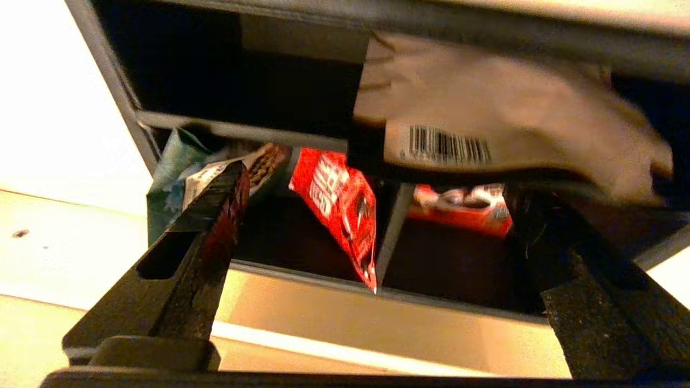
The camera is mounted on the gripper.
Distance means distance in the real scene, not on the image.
From the spot at [150, 275] to the spot at [95, 328] it is 16 millimeters.
The depth of the spot at [150, 275] is 74 millimeters.
The spot at [95, 328] has a depth from the camera of 60 millimeters.
